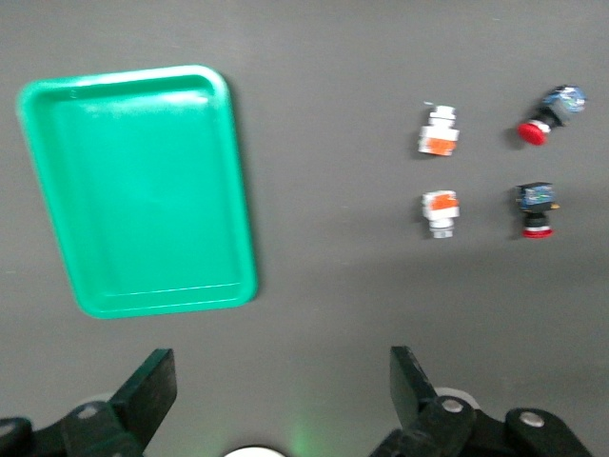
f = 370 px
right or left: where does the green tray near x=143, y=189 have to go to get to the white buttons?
right
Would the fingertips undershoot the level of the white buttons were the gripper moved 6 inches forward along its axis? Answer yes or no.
yes
